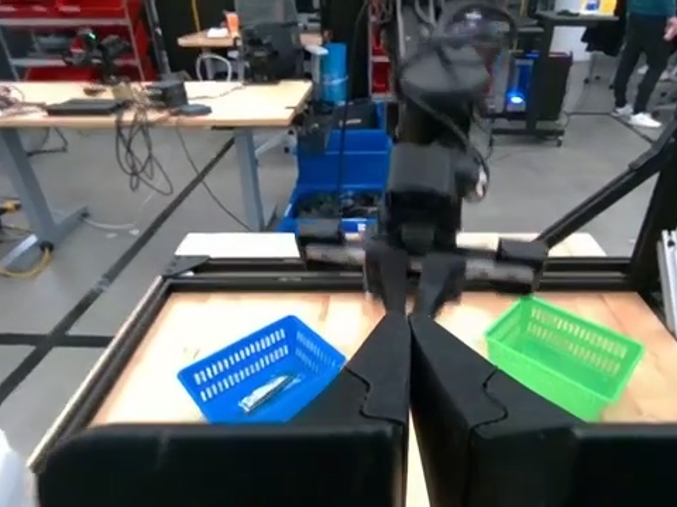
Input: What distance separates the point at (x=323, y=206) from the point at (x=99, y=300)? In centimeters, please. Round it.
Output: Roughly 118 centimeters.
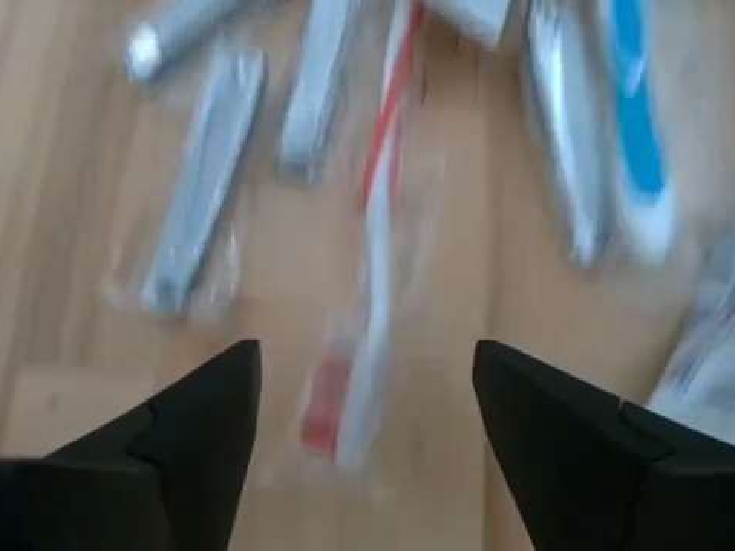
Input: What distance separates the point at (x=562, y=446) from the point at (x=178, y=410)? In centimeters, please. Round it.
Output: Roughly 6 centimeters.
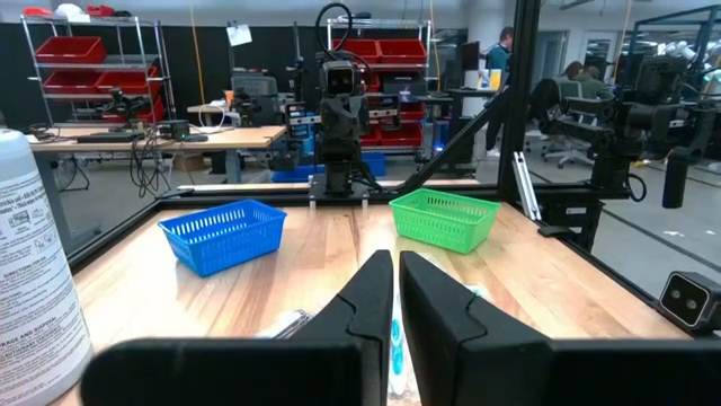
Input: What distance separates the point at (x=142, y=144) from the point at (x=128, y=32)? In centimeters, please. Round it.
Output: Roughly 289 centimeters.
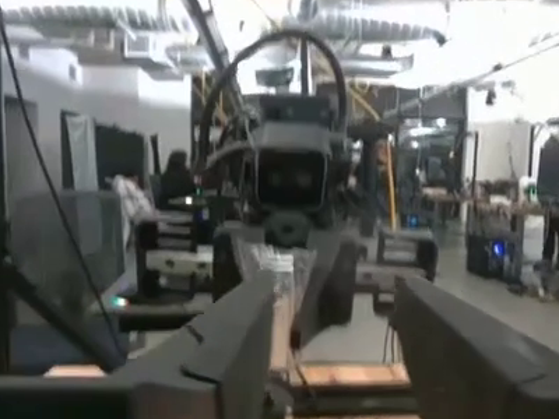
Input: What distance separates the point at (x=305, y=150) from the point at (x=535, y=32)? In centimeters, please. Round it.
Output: Roughly 521 centimeters.
